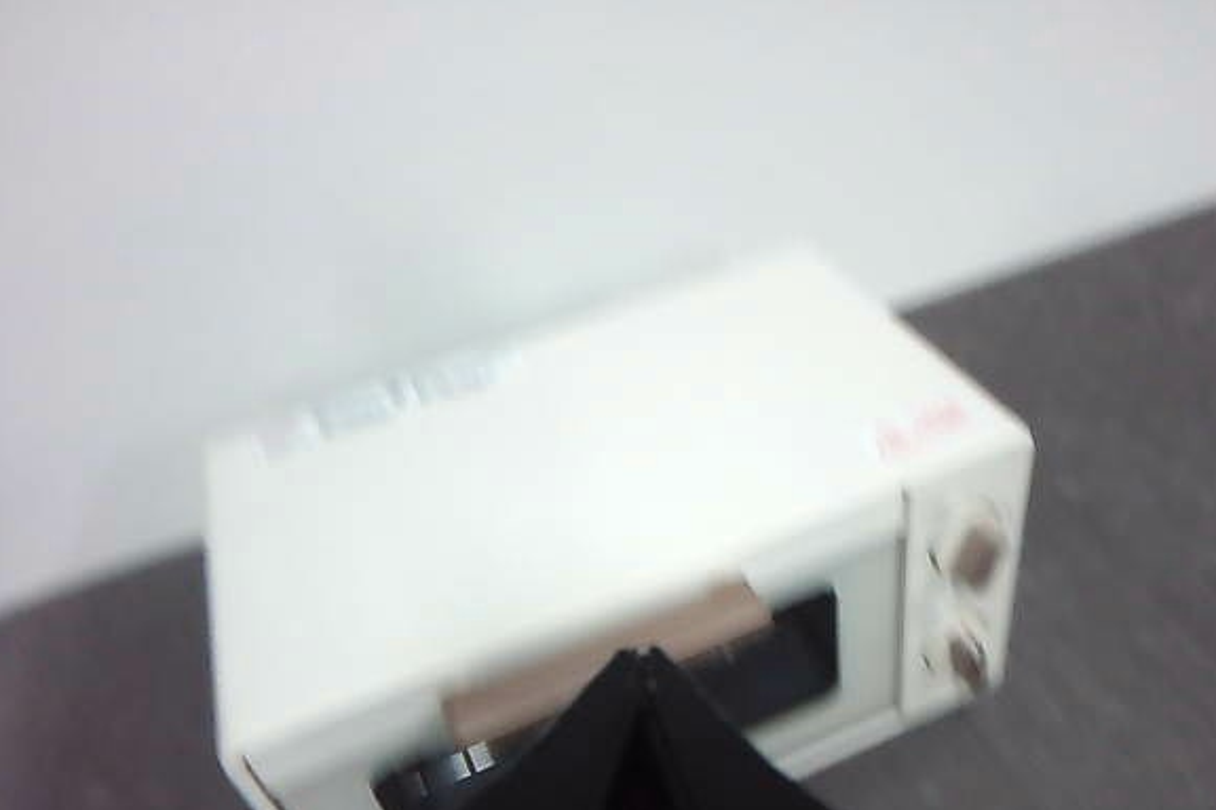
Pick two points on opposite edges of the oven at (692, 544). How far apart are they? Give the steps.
True size ≈ 35.4 cm
Edges: (216, 701), (1031, 434)
Size in the image = √((1031 - 216)² + (701 - 434)²) = 858 px
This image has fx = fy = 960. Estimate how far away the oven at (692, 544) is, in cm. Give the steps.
Distance from the camera = focal length × true size / size in the image = 960 × 35.4 / 858 = 39.6 cm
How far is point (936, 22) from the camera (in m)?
0.726
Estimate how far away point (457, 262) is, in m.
0.721
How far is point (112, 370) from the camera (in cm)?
68.6
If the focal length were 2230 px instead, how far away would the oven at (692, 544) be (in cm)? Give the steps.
Distance from the camera = focal length × true size / size in the image = 2230 × 35.4 / 858 = 92.0 cm
